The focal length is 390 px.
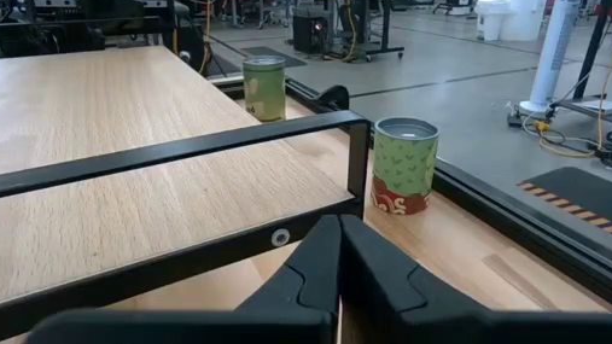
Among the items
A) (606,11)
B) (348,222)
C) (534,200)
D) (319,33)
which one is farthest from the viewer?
(319,33)

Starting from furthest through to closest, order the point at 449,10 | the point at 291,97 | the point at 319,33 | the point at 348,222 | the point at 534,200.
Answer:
1. the point at 449,10
2. the point at 319,33
3. the point at 534,200
4. the point at 291,97
5. the point at 348,222

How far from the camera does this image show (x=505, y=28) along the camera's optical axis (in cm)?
589.8

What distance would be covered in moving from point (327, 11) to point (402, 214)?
17.928ft

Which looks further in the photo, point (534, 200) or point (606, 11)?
point (606, 11)

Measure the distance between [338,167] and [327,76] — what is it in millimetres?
4305

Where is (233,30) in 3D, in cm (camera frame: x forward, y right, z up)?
(620.7, -115.0, 224.8)

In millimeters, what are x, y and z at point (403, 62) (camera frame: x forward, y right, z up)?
(5153, 1290, 1449)

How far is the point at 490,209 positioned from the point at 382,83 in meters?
4.121

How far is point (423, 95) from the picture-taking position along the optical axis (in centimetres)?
392.3

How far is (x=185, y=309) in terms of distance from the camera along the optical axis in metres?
0.281

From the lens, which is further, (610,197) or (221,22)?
(221,22)

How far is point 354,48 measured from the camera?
5.465m

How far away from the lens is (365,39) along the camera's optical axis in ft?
18.305

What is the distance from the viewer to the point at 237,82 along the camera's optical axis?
0.836 m

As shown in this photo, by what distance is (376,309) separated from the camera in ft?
0.243

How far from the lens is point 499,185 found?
2.341 meters

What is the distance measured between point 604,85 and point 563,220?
2.457 metres

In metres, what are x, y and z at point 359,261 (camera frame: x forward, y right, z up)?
(0.084, 0.011, -0.019)

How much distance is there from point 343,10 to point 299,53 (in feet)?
2.742

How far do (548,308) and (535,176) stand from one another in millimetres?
2482

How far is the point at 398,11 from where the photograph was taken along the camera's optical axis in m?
7.006

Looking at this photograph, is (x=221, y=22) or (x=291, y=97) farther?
(x=221, y=22)
